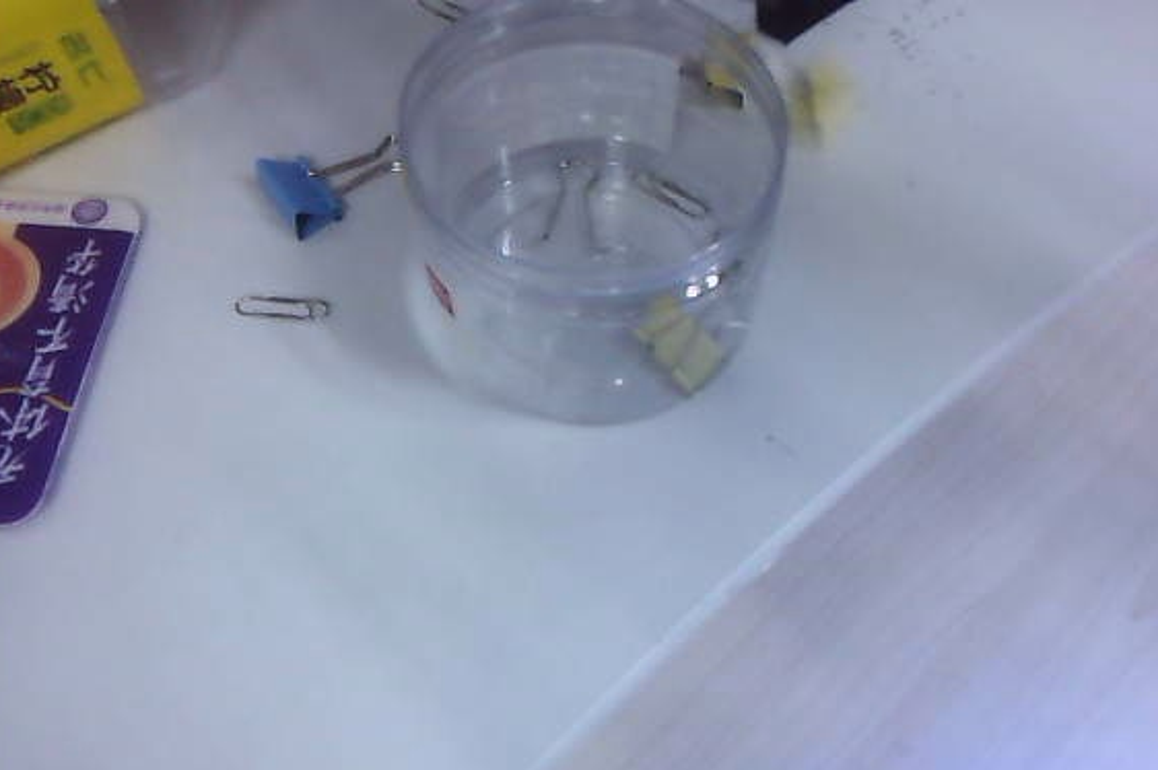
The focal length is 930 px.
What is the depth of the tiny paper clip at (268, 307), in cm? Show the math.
Physical size ≈ 2.8 cm
Endpoints: (233, 307), (330, 307)
Size in pixels = 330 − 233 = 97 px
Depth = focal length × physical size ÷ size in pixels = 930 × 2.8 ÷ 97 = 26.8 cm
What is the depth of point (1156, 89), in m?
0.344
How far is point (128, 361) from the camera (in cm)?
27.4
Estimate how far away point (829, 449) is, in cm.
27.7
